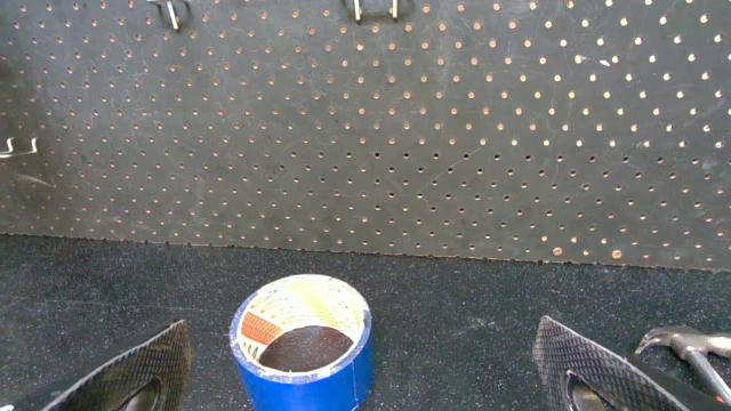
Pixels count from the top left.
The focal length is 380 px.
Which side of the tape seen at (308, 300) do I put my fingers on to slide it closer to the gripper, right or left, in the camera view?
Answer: left
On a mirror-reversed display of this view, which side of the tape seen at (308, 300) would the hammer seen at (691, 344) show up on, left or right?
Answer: left
